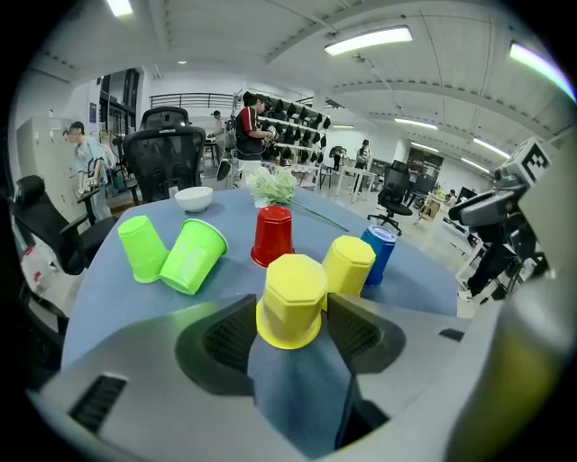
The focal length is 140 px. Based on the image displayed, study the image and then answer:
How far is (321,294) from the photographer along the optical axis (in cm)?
9.4

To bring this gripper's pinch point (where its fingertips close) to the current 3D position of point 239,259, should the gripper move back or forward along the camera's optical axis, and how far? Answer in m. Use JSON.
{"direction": "forward", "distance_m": 0.097}

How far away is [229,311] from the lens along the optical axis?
61 millimetres

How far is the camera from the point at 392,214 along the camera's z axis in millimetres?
2045

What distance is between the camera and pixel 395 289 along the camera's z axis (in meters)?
0.185

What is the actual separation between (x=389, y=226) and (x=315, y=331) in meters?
2.803

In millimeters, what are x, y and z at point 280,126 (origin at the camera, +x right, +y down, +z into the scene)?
(-218, -1941, 2198)

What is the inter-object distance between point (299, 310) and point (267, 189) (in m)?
0.323

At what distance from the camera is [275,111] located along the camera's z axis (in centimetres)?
200.5

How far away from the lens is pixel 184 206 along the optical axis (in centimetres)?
28.2

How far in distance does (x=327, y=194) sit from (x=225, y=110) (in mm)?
4166

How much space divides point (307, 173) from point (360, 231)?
85.12 inches

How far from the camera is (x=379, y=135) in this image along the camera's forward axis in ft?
13.399

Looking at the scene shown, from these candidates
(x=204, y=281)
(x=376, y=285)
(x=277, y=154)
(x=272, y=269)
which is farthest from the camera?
(x=277, y=154)

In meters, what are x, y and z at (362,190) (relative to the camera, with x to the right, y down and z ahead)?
(2.065, -1.143, 3.652)

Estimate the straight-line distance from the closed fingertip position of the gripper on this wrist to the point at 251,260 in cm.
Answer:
12.5

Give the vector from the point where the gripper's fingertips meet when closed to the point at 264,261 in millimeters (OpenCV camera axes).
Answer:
(-50, -6, 89)

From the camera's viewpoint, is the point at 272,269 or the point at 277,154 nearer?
the point at 272,269

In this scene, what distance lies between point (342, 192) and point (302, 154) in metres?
1.635

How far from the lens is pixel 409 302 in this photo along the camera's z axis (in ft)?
0.529

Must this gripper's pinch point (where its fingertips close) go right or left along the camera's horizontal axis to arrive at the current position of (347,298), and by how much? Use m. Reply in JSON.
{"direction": "right", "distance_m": 0.029}

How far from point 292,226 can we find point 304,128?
2.996 meters

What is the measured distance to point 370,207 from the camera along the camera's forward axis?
9.916 ft

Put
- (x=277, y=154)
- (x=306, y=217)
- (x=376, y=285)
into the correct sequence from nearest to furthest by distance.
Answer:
(x=376, y=285) → (x=306, y=217) → (x=277, y=154)

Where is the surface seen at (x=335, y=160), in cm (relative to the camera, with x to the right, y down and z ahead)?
(137.2, -220.5, 392.4)

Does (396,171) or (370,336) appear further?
(396,171)

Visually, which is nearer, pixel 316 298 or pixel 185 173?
pixel 316 298
